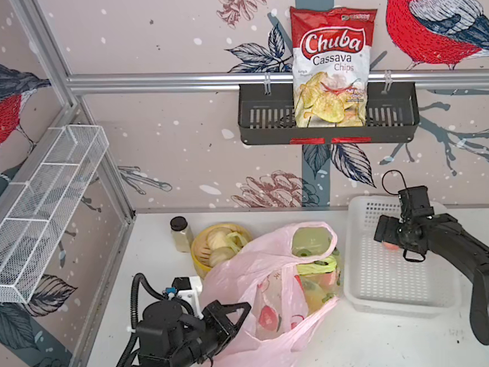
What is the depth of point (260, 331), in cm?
90.5
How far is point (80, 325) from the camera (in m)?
1.033
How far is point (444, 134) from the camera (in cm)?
111.7
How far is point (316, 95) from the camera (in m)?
0.873
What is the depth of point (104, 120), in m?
1.053
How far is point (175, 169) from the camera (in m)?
1.177
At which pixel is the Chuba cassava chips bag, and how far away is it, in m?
(331, 84), 0.870 m
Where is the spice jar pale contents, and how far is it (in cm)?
(180, 227), 106.3 cm
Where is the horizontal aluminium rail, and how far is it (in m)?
(469, 79), 0.955 m
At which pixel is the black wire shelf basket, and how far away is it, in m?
(266, 112), 0.958 m
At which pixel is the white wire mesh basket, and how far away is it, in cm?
(34, 211), 80.0 cm
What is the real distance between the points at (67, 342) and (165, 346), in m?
0.539
